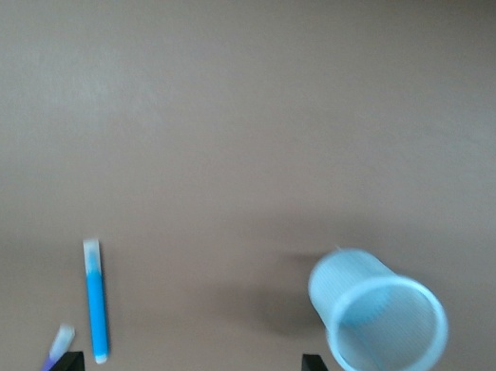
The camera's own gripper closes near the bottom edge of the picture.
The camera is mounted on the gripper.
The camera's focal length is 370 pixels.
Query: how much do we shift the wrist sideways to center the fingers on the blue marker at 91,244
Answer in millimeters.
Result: 121 mm to the left
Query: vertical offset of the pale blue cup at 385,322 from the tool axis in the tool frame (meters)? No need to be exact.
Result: 0.05 m down
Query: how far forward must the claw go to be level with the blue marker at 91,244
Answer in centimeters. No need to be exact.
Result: 22 cm
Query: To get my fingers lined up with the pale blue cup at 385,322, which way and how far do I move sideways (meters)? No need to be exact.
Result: 0.17 m to the right
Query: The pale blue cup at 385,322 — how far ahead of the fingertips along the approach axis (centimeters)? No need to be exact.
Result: 19 cm
